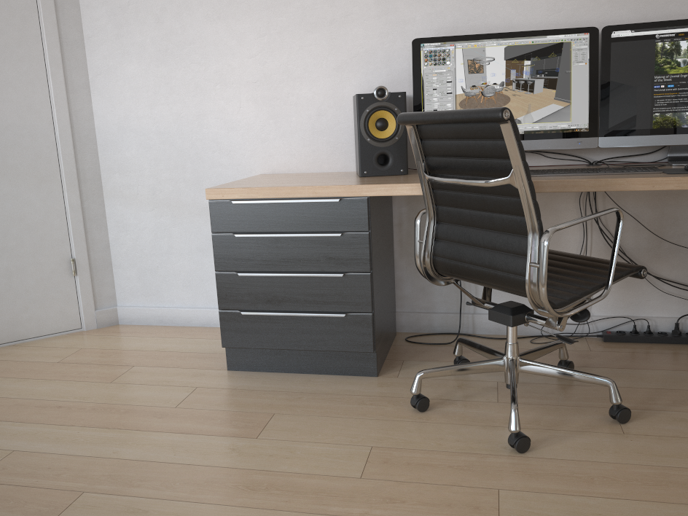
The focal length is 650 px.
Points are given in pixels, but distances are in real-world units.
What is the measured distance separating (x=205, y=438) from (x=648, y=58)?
2.11 metres

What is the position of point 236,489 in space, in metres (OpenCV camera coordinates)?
(-0.30, 0.64, 1.78)

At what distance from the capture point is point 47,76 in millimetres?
3005

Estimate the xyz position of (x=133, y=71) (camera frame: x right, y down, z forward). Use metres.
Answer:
(-0.99, -0.88, 3.04)

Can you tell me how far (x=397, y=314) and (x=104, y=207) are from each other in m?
1.55

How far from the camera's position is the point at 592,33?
2.48m

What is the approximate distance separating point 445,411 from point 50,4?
2.50 metres

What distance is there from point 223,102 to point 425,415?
1703 mm

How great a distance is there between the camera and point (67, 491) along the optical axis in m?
1.81

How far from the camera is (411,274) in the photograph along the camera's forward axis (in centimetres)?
295

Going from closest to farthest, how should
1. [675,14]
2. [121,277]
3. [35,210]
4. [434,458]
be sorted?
[434,458], [675,14], [35,210], [121,277]

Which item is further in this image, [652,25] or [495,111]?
[652,25]

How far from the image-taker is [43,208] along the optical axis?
308cm

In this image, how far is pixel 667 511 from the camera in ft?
5.22

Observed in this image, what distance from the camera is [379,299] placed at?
2526mm

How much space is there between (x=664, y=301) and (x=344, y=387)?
4.67 ft

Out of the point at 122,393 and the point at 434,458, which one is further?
the point at 122,393

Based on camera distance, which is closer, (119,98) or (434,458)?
(434,458)

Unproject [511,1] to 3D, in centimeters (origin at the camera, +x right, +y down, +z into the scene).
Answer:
(68, -104, 262)

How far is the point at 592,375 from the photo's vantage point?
2.05m

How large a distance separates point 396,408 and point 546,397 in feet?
1.73

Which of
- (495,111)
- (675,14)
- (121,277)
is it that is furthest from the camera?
(121,277)

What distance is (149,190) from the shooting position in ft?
10.4
